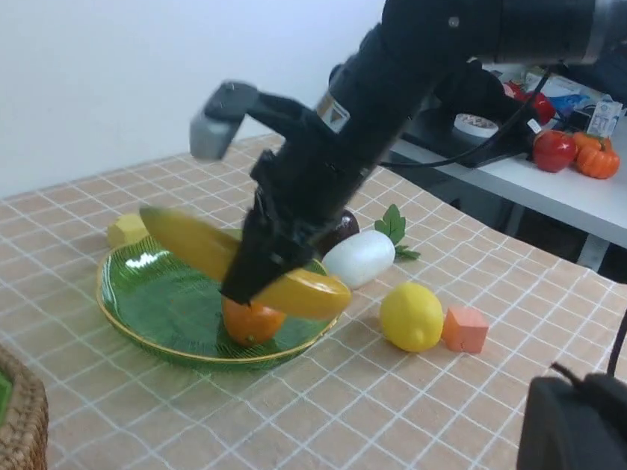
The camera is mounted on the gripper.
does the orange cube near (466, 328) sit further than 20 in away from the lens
yes
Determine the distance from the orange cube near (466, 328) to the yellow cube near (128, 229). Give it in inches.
approximately 15.2 in
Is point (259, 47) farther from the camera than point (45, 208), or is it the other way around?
point (259, 47)
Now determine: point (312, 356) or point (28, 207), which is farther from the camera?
point (28, 207)
